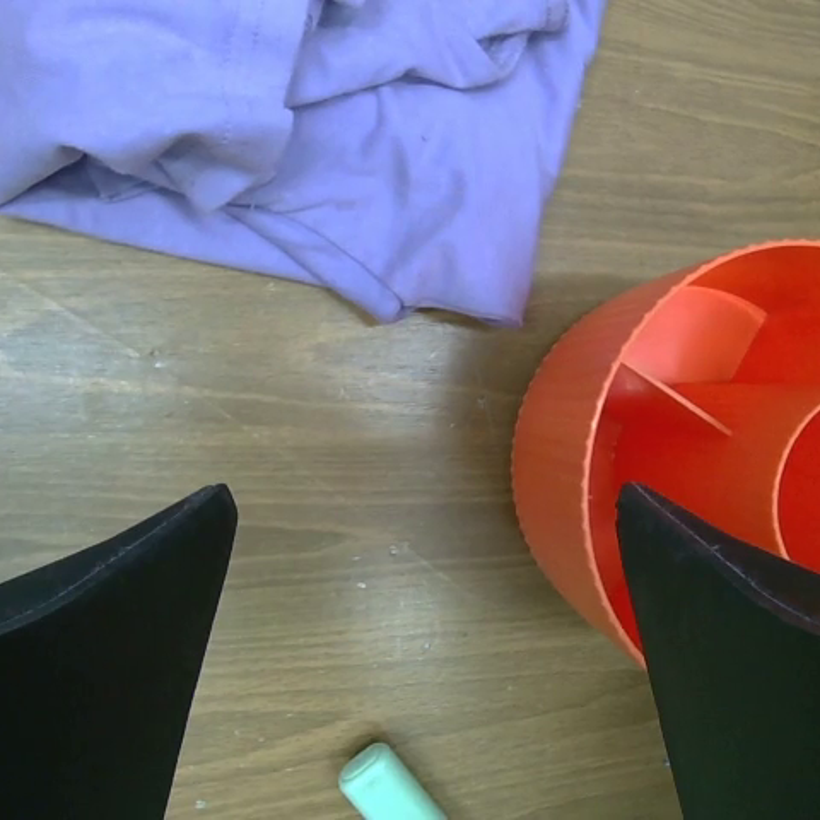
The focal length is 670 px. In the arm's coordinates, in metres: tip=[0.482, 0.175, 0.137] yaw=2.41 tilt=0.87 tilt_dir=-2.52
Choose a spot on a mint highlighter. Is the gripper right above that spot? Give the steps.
Mint highlighter: pixel (393, 786)
Going straight down, the gripper lands at: (360, 457)
Offset right in the picture ≈ 0.009 m
Offset up in the picture ≈ -0.127 m
Picture right, in the arm's axes = (cos(yaw), sin(yaw)) = (cos(2.41), sin(2.41)) = (-0.744, 0.668)
Picture up, in the arm's axes = (-sin(yaw), cos(yaw)) = (-0.668, -0.744)
Move = offset right × picture right + offset up × picture up = 0.009 × (-0.744, 0.668) + (-0.127) × (-0.668, -0.744) = (0.078, 0.101) m
Goal = tip + move = (0.482, 0.175) + (0.078, 0.101) = (0.560, 0.276) m
Length of the move = √(0.078² + 0.101²) = 0.128 m
Lined up (within 0.02 m)? 0.128 ≥ 0.02, so no
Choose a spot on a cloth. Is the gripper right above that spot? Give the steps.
Cloth: pixel (274, 137)
Going straight down, the gripper lands at: (360, 457)
Offset right in the picture ≈ -0.031 m
Offset up in the picture ≈ 0.100 m
Picture right, in the arm's axes = (cos(yaw), sin(yaw)) = (cos(2.41), sin(2.41)) = (-0.744, 0.668)
Picture up, in the arm's axes = (-sin(yaw), cos(yaw)) = (-0.668, -0.744)
Move = offset right × picture right + offset up × picture up = -0.031 × (-0.744, 0.668) + 0.100 × (-0.668, -0.744) = (-0.044, -0.095) m
Goal = tip + move = (0.482, 0.175) + (-0.044, -0.095) = (0.438, 0.080) m
Length of the move = √((-0.044)² + (-0.095)²) = 0.105 m
Lined up (within 0.02 m)? 0.105 ≥ 0.02, so no
